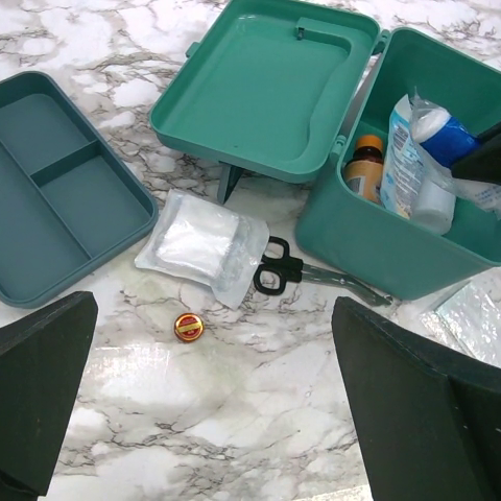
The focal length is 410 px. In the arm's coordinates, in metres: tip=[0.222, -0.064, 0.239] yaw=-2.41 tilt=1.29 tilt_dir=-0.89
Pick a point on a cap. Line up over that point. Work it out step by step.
Cap: at (188, 328)
Spot straight below the gripper: (173, 381)
Gap right in the image ~ 0.011 m
Gap up in the image ~ 0.045 m
Image right, in the arm's axes = (cos(yaw), sin(yaw)) = (cos(-2.41), sin(-2.41)) = (-0.744, -0.668)
Image up, in the arm's axes = (-sin(yaw), cos(yaw)) = (0.668, -0.744)
Move = gap right * image right + gap up * image up = 0.011 * (-0.744, -0.668) + 0.045 * (0.668, -0.744) = (0.022, -0.041) m
Goal = tip + move = (0.222, -0.064) + (0.022, -0.041) = (0.244, -0.105) m
Length of the move = sqrt(0.022**2 + (-0.041)**2) = 0.047 m
Lined up before the move (within 0.02 m)? 0.047 >= 0.02, so no
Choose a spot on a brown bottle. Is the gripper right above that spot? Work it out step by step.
Brown bottle: at (362, 174)
Spot straight below the gripper: (173, 381)
Gap right in the image ~ 0.172 m
Gap up in the image ~ 0.191 m
Image right, in the arm's axes = (cos(yaw), sin(yaw)) = (cos(-2.41), sin(-2.41)) = (-0.744, -0.668)
Image up, in the arm's axes = (-sin(yaw), cos(yaw)) = (0.668, -0.744)
Move = gap right * image right + gap up * image up = 0.172 * (-0.744, -0.668) + 0.191 * (0.668, -0.744) = (0.000, -0.257) m
Goal = tip + move = (0.222, -0.064) + (0.000, -0.257) = (0.222, -0.321) m
Length of the move = sqrt(0.000**2 + (-0.257)**2) = 0.257 m
Lined up (within 0.02 m)? 0.257 >= 0.02, so no
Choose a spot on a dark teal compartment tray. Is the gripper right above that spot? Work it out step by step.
Dark teal compartment tray: at (30, 188)
Spot straight below the gripper: (173, 381)
Gap right in the image ~ -0.147 m
Gap up in the image ~ 0.176 m
Image right, in the arm's axes = (cos(yaw), sin(yaw)) = (cos(-2.41), sin(-2.41)) = (-0.744, -0.668)
Image up, in the arm's axes = (-sin(yaw), cos(yaw)) = (0.668, -0.744)
Move = gap right * image right + gap up * image up = -0.147 * (-0.744, -0.668) + 0.176 * (0.668, -0.744) = (0.227, -0.033) m
Goal = tip + move = (0.222, -0.064) + (0.227, -0.033) = (0.449, -0.097) m
Length of the move = sqrt(0.227**2 + (-0.033)**2) = 0.229 m
Lined up (within 0.02 m)? 0.229 >= 0.02, so no
